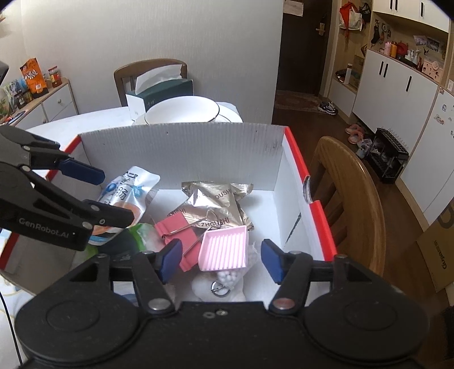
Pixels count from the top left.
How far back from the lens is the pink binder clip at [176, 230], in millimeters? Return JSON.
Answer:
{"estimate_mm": 190}
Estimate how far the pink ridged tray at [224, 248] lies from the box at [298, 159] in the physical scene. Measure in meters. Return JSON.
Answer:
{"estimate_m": 0.109}
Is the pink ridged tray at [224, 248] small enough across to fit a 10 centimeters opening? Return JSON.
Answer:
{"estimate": true}
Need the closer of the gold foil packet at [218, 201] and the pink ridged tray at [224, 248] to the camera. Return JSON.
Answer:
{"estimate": "pink ridged tray"}
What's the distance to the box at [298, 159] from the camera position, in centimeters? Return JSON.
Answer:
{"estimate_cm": 19.2}
